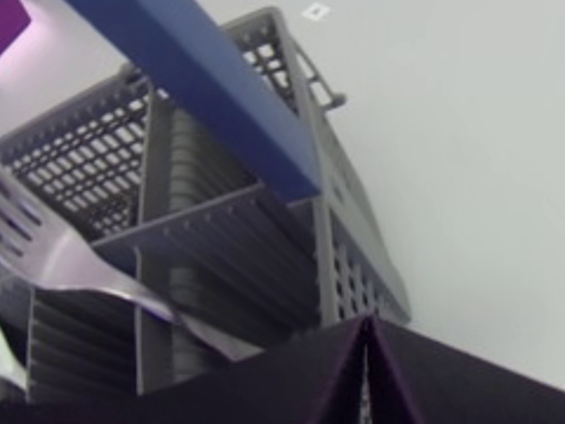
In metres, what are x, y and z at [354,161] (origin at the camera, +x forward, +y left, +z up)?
(0.280, -0.038, 0.027)

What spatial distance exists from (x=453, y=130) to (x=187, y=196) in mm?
143

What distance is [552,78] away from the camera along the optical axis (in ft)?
0.828

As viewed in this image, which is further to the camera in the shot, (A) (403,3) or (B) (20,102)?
(B) (20,102)

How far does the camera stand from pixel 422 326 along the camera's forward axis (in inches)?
8.87

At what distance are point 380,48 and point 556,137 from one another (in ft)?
0.409

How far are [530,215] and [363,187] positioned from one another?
0.085 meters

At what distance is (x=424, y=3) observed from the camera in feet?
1.035

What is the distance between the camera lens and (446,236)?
0.240 meters

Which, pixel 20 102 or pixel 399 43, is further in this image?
pixel 20 102

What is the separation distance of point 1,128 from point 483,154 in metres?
0.445

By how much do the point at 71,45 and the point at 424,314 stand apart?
42.9 cm

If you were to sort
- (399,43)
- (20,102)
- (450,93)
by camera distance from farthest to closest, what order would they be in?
(20,102) → (399,43) → (450,93)

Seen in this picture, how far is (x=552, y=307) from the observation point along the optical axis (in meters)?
0.203

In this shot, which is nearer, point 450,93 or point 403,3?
point 450,93

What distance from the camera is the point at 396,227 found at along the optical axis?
0.827 feet

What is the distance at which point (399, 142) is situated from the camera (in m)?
0.274

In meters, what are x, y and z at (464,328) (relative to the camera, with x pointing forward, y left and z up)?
(0.216, -0.077, -0.051)

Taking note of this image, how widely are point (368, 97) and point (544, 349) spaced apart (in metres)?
0.169

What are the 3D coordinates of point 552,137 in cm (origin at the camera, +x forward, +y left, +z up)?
(23.8, -13.2, 3.6)

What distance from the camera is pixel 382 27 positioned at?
1.048 feet

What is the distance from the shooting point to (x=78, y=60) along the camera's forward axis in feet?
1.524

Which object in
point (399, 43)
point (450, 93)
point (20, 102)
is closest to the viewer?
point (450, 93)
